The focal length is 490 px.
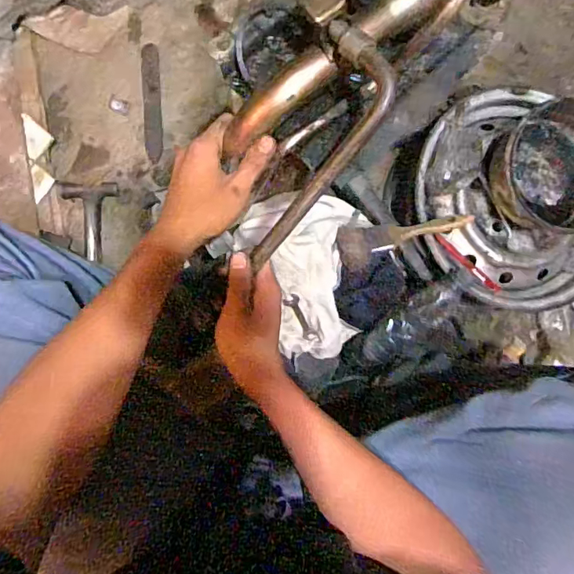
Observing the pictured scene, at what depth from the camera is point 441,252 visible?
76.4 centimetres

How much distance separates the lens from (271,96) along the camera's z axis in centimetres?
42.2

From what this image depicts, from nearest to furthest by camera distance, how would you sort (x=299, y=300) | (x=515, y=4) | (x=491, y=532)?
(x=491, y=532)
(x=299, y=300)
(x=515, y=4)

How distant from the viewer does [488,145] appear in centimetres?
75.8

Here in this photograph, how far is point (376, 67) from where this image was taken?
0.38m

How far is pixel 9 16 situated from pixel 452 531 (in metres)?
0.91

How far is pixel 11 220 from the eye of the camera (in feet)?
2.40

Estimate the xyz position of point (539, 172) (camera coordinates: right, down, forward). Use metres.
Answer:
(0.391, -0.178, 0.759)

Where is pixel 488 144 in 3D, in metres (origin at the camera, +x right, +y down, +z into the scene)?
(0.312, -0.221, 0.758)

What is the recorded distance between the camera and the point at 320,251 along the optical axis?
2.297 feet

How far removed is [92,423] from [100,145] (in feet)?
1.89

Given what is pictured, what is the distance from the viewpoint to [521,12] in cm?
103.5

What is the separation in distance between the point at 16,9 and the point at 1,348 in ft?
2.04

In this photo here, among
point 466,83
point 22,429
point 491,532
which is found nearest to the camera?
point 22,429

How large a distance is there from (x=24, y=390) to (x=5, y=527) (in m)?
0.09

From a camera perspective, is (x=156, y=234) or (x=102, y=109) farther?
(x=102, y=109)

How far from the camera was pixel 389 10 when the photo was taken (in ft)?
1.34

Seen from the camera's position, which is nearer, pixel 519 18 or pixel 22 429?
pixel 22 429

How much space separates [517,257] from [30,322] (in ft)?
2.23

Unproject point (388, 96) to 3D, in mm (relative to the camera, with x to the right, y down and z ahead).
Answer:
(78, -146, 375)

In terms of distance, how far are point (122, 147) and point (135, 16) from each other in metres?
0.24

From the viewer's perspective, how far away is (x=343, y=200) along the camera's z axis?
32.42 inches

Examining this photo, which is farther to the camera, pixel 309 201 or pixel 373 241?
pixel 373 241
